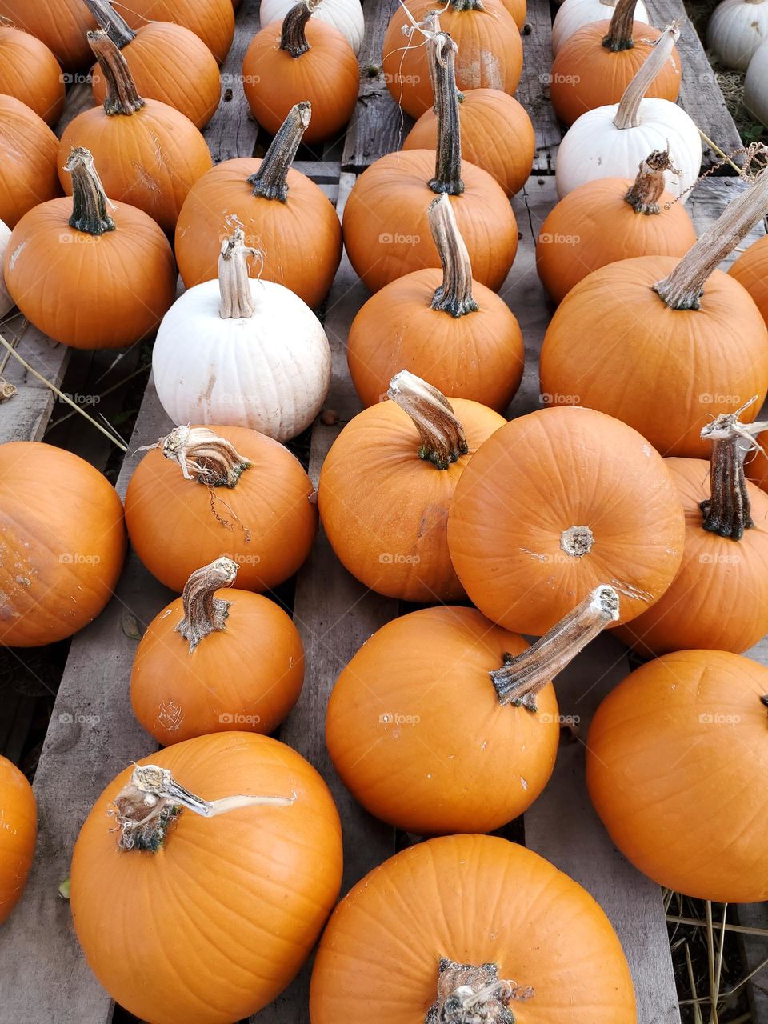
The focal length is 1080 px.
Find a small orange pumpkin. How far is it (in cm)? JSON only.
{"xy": [222, 507], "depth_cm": 114.5}
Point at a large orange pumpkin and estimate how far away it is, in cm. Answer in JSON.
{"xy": [564, 518], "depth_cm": 98.9}
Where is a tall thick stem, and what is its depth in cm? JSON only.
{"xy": [554, 650], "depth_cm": 91.7}
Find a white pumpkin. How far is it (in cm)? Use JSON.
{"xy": [241, 354], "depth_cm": 125.0}
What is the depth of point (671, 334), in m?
1.159
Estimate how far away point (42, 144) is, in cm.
159.4
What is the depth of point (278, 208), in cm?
141.0
